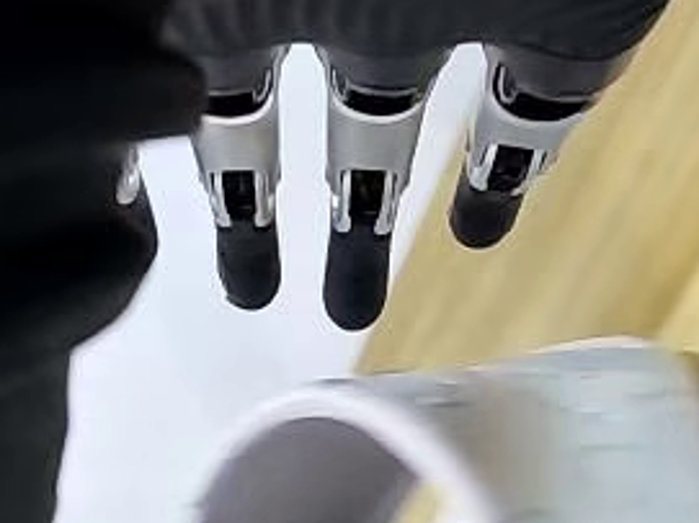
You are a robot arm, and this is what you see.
Prompt: Looking at this photo, what's the depth of the point at x=540, y=410?
1. 54 cm
2. 25 cm
3. 113 cm
4. 12 cm
Response: 4

Prompt: Which object has the greater depth, the point at x=594, y=408 or the point at x=179, y=243?
1. the point at x=594, y=408
2. the point at x=179, y=243
Response: 2

Prompt: Who is nearer to the camera, the point at x=259, y=418 or the point at x=37, y=421?
1. the point at x=259, y=418
2. the point at x=37, y=421
Response: 2

Prompt: Looking at this photo, what's the depth of the point at x=212, y=168?
1. 30 cm
2. 63 cm
3. 15 cm
4. 7 cm
Response: 3

